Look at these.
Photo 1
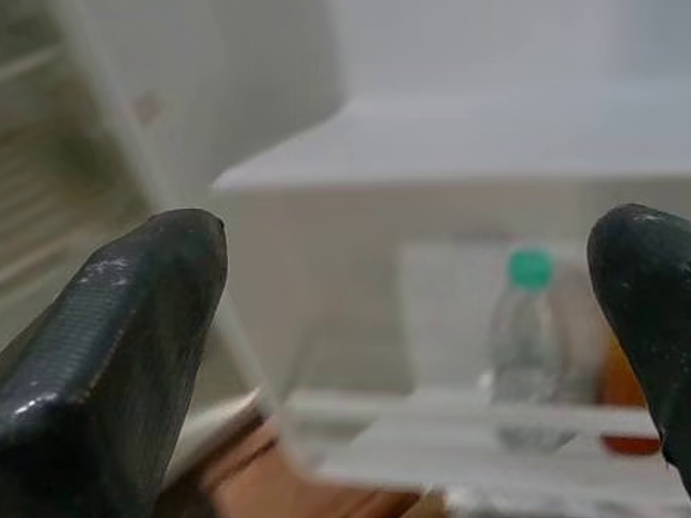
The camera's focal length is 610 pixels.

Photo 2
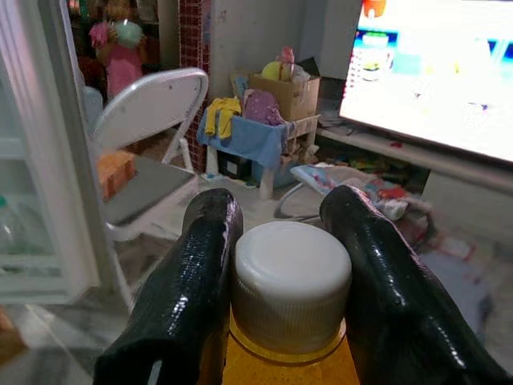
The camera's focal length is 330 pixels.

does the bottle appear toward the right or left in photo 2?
Left.
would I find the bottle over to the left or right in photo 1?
Right.
